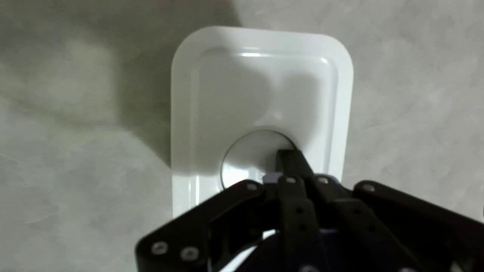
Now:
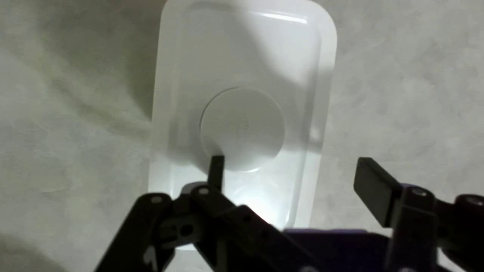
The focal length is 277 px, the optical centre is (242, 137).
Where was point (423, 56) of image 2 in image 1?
[397, 15]
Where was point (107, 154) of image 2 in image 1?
[89, 172]
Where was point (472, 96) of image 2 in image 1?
[447, 49]
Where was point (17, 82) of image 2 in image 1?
out of view
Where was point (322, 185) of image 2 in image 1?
hidden
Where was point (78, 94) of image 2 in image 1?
[42, 116]
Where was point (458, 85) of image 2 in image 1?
[434, 40]
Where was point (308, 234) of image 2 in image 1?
on the gripper
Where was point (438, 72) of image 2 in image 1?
[413, 29]
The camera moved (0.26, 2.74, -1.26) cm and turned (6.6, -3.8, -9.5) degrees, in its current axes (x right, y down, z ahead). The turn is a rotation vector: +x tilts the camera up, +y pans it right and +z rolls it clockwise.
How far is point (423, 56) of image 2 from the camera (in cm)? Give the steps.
Same point in image 1: (397, 15)
Lens distortion: small
Corrected for the turn = (397, 15) rotated by (-6.6, 3.8, 9.5) degrees = (431, 75)
Disparity in y = 75 - 56 = 19 px
Pixels from centre = 75 - 137 = -62 px
Depth = (focal length * move down - pixels from centre * move ahead) / disparity = (277 * 2.74 - (-62) * (-1.26)) / 19 = (758.98 - 78.12) / 19 = 680.86 / 19 = 35.8 cm
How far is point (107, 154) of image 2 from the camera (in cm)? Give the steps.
Same point in image 1: (89, 172)
Lens distortion: small
Corrected for the turn = (89, 172) rotated by (-6.6, 3.8, 9.5) degrees = (104, 179)
Disparity in y = 179 - 154 = 25 px
Pixels from centre = 179 - 137 = 42 px
Depth = (focal length * move down - pixels from centre * move ahead) / disparity = (277 * 2.74 - 42 * (-1.26)) / 25 = (758.98 - (-52.92)) / 25 = 811.9 / 25 = 32.5 cm
